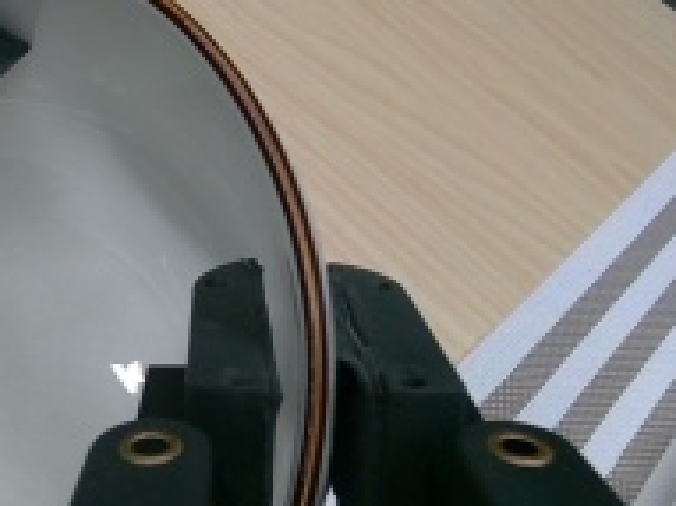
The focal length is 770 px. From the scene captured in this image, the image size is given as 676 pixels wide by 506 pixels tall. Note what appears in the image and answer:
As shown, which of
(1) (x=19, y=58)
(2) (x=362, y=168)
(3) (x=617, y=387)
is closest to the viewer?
(1) (x=19, y=58)

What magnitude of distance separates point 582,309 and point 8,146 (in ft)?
0.836

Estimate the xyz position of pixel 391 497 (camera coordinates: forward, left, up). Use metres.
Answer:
(0.073, -0.005, -0.023)

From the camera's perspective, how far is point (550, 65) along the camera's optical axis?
424 millimetres

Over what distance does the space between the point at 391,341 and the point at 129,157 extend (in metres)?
0.049

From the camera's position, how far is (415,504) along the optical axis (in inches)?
2.91

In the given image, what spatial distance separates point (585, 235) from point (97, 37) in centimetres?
29.0

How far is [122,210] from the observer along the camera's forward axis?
11.8 centimetres

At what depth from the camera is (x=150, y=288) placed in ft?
0.407

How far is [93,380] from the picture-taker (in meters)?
0.130

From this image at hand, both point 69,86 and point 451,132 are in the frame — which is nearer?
point 69,86

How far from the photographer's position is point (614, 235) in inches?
13.94

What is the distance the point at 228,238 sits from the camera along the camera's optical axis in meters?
0.103

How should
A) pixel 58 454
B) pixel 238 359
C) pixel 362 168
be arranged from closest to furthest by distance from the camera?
pixel 238 359 → pixel 58 454 → pixel 362 168

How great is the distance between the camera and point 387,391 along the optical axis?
0.237 ft

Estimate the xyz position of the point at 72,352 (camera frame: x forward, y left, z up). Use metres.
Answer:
(0.130, 0.047, -0.017)

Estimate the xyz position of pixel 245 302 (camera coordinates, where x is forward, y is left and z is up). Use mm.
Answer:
(85, 10, -6)

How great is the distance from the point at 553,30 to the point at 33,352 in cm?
38.5

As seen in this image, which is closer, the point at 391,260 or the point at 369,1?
the point at 391,260

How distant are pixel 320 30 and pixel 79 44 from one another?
11.71 inches

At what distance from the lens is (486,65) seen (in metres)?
0.405

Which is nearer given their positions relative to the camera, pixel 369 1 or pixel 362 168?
pixel 362 168

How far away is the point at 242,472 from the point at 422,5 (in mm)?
386
